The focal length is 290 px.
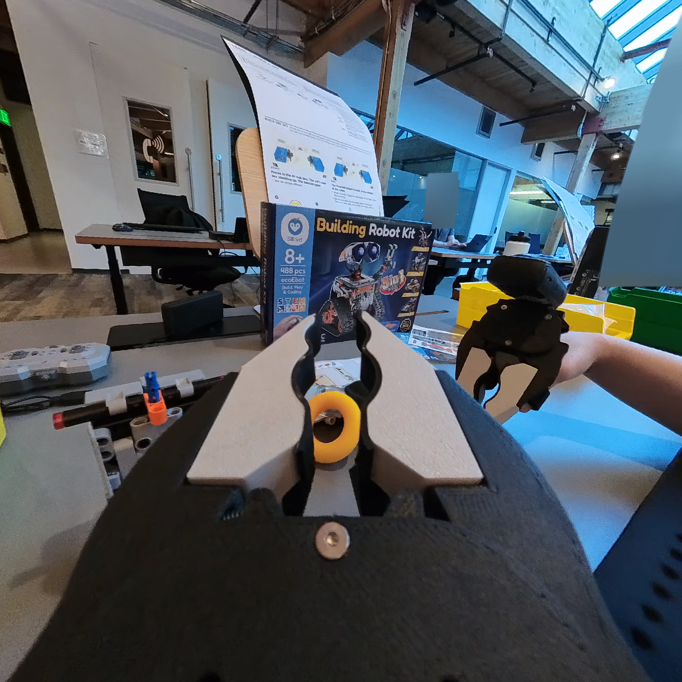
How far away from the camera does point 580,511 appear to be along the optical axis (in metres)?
0.25

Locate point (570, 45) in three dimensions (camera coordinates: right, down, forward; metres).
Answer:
(3.141, -4.035, 3.914)

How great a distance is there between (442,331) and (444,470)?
0.63 metres

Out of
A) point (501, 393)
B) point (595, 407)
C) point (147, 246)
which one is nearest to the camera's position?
point (501, 393)

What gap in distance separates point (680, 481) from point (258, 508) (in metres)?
0.40

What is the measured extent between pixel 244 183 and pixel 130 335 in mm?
316

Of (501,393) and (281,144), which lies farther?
(281,144)

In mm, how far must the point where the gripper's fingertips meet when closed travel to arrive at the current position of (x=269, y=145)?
477

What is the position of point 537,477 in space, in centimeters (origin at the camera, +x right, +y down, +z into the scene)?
(4.3, 3.0, 6.3)

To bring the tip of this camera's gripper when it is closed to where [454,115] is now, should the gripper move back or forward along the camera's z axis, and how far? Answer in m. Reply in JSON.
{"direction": "forward", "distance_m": 4.778}

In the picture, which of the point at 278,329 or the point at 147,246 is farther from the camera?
the point at 147,246

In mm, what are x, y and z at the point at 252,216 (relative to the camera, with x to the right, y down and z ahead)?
(-147, -205, 472)

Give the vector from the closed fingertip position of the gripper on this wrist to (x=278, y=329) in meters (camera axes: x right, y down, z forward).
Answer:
(-0.101, -0.005, 0.313)

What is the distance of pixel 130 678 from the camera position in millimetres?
37

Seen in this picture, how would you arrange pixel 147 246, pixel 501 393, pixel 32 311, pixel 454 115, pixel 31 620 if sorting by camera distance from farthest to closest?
pixel 454 115, pixel 32 311, pixel 147 246, pixel 501 393, pixel 31 620

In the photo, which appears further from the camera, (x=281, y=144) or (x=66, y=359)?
(x=281, y=144)

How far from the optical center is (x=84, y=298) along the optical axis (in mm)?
2726

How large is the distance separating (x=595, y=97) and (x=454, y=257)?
4.99m

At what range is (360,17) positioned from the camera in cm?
302.2

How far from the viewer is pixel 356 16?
10.050 ft

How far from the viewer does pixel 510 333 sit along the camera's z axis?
29.2cm

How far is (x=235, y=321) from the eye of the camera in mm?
592

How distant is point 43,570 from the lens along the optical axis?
0.561 ft

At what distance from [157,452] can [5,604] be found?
0.656ft

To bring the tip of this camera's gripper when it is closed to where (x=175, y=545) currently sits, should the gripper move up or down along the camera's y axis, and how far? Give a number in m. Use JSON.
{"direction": "down", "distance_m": 0.050}

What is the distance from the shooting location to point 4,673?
13.3 centimetres

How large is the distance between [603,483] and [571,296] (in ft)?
1.78
